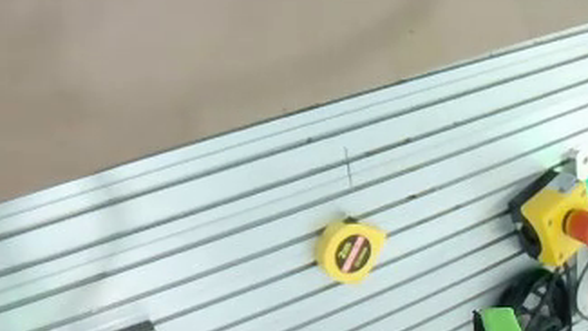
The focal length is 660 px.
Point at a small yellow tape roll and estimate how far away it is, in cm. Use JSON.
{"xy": [348, 246], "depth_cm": 61.4}
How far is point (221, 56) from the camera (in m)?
0.40
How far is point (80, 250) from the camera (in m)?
0.53
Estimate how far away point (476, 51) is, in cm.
47.6
